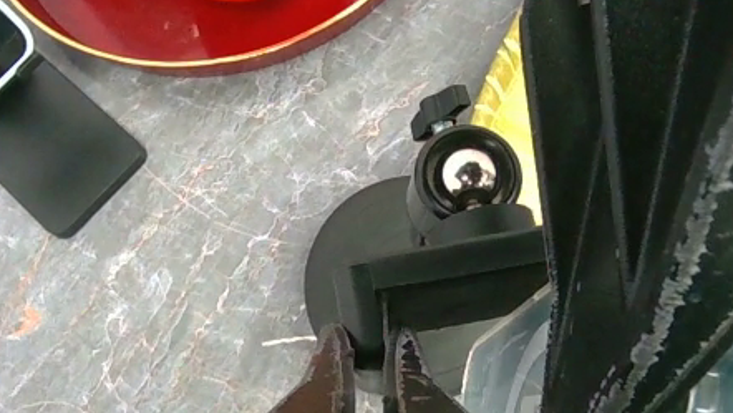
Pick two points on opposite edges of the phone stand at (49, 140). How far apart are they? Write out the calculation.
Real span ≈ 7.0 cm
Edges: (5, 190), (88, 98)
Span in pixels = sqrt((88 - 5)^2 + (190 - 98)^2) = 124 px
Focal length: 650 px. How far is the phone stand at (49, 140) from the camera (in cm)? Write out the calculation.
Depth = focal length * real span / span in pixels = 650 * 7.0 / 124 = 36.7 cm
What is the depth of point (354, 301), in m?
0.140
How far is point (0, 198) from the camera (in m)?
0.373
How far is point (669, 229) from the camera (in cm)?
7.4
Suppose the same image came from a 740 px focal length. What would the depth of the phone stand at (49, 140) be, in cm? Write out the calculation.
Depth = focal length * real span / span in pixels = 740 * 7.0 / 124 = 41.8 cm
